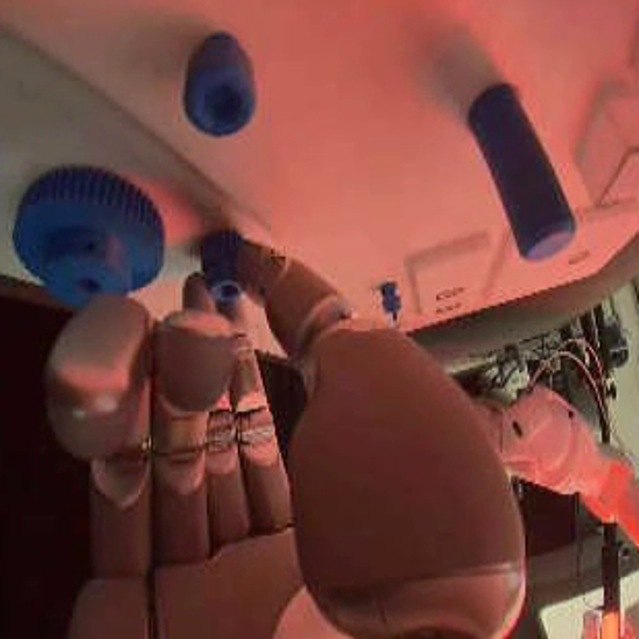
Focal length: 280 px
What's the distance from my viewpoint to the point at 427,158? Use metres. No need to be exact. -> Somewhere near 0.09 m.
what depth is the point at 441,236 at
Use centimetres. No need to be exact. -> Close to 14 cm.
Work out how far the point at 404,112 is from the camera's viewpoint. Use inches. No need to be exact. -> The depth is 3 in.
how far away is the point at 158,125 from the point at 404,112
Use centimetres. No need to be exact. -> Somewhere around 6 cm.
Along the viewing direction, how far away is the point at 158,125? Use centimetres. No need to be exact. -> 6 cm or so.
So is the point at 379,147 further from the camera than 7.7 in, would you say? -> no
